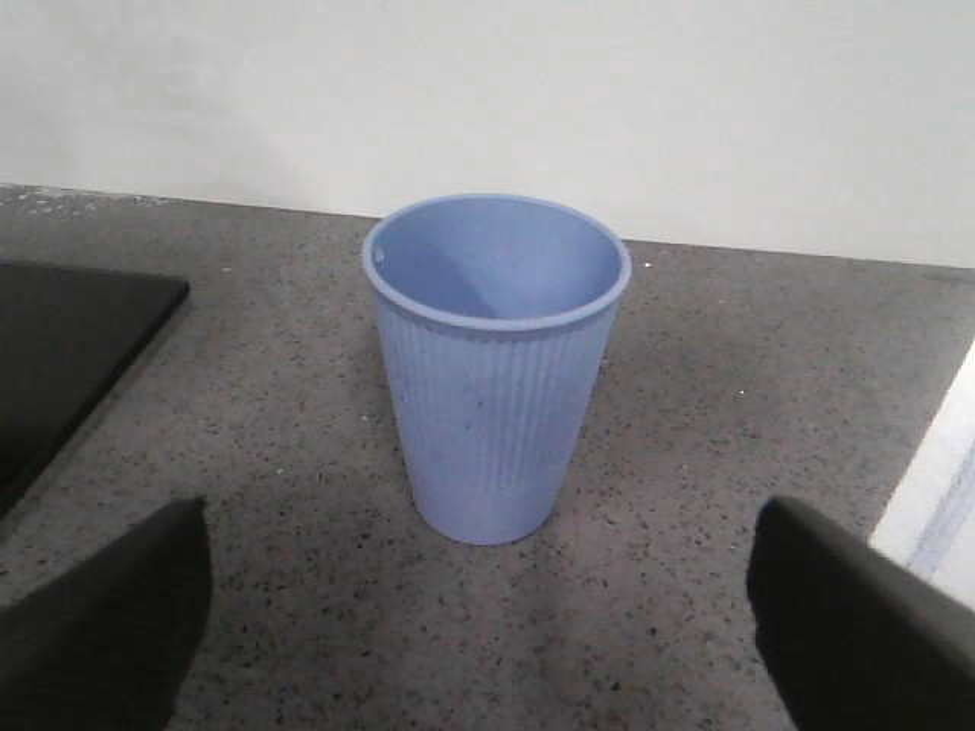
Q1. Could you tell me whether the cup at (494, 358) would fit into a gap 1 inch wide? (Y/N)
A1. N

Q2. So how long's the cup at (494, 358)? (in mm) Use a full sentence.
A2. Tip to tip, the cup at (494, 358) measures about 117 millimeters.

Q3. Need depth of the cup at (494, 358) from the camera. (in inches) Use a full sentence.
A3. The cup at (494, 358) has a depth from the camera of 8.1 inches.

